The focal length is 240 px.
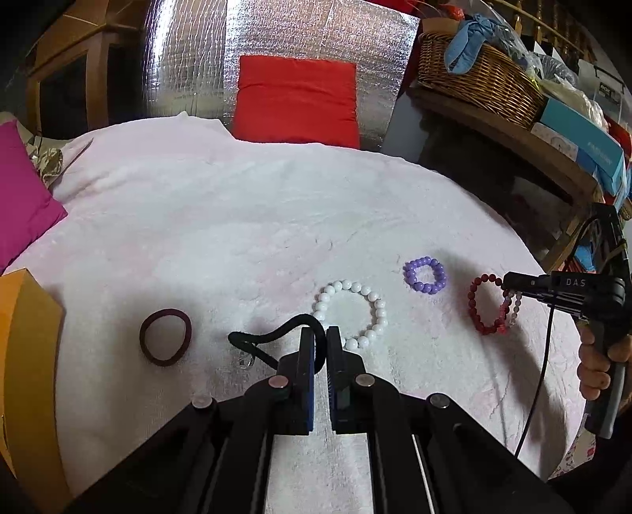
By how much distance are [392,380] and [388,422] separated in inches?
4.52

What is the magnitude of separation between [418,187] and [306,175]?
0.244 metres

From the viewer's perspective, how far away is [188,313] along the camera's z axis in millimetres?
179

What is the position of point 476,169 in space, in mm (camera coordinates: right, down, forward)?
(639, -407, 749)

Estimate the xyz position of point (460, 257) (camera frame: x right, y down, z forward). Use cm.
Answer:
(20.6, -2.1, 30.1)

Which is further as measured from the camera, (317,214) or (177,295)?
(317,214)

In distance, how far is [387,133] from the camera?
0.883 metres

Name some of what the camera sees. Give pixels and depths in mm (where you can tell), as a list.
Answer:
- wicker basket (474, 75)
- white bead bracelet (351, 312)
- white towel (237, 222): 264 mm
- red cushion (296, 98): 598 mm
- pink cushion (23, 197)
- black cord (269, 336)

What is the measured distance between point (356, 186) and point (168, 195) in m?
0.302

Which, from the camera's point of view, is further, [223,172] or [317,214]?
[223,172]

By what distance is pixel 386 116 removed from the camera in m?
0.799

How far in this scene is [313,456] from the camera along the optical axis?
0.120 m

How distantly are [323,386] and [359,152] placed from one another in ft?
1.923

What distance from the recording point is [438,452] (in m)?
0.045

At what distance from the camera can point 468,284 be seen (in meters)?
0.261

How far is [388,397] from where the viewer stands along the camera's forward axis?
7.2 cm

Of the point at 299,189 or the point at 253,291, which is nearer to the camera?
the point at 253,291

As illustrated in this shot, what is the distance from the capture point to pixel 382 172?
476 millimetres
